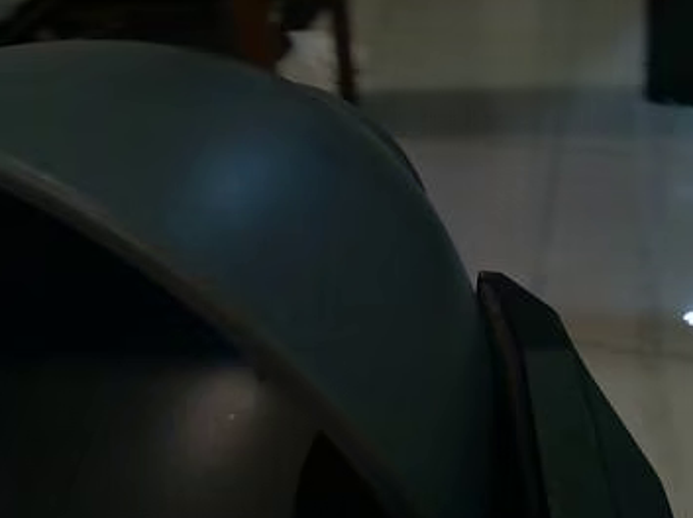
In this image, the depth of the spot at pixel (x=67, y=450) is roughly 12.6cm.
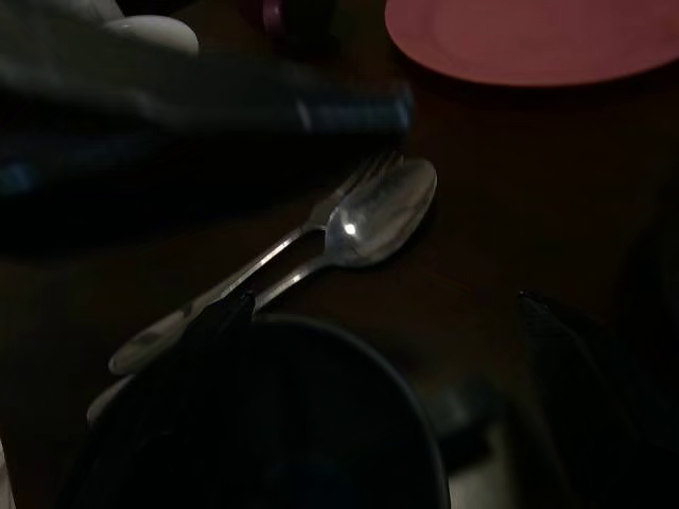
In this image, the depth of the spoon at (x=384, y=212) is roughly 22.0cm.
